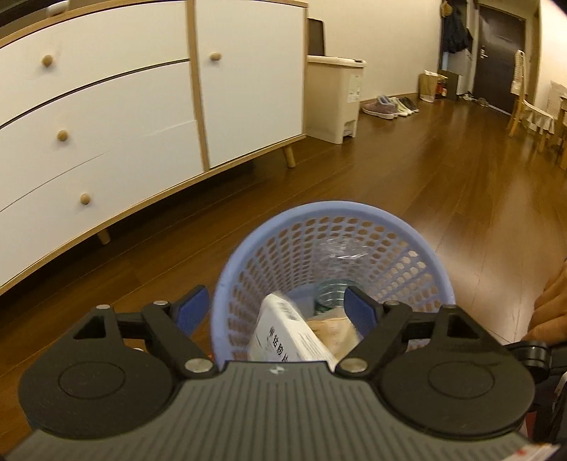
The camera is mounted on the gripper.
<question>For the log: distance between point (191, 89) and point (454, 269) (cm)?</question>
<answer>The distance is about 74.1 cm.</answer>
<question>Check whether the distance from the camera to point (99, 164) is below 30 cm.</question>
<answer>No</answer>
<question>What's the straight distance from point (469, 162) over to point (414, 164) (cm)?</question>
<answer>Just about 40.6 cm.</answer>
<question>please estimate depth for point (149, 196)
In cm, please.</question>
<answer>I'd estimate 56.0 cm.</answer>
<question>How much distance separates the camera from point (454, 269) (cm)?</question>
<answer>About 53.1 cm.</answer>
